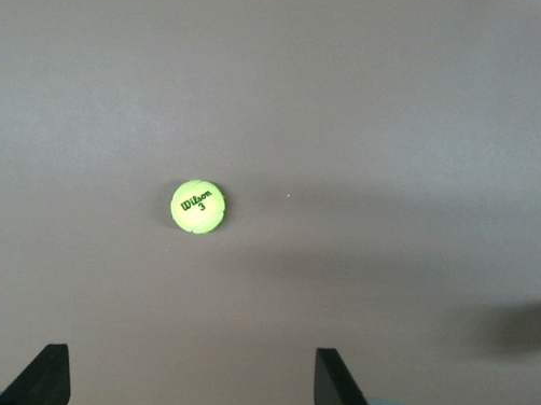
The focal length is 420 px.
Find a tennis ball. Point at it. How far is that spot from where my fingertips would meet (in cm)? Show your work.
Where the fingertips would meet: at (192, 371), depth ≈ 16.4 cm
Tennis ball: at (197, 206), depth ≈ 51.3 cm
Ahead = object depth - fingertip depth = 51.3 - 16.4 = 34.9 cm
Right of the fingertips ≈ -1.6 cm
Down from the fingertips ≈ -7.1 cm
Straight-line distance = sqrt(ahead^2 + right^2 + down^2) = sqrt(34.9^2 + (-1.6)^2 + (-7.1)^2) = 35.7 cm
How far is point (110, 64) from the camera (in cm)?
55.1
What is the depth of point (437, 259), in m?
0.582
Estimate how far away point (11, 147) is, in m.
0.565
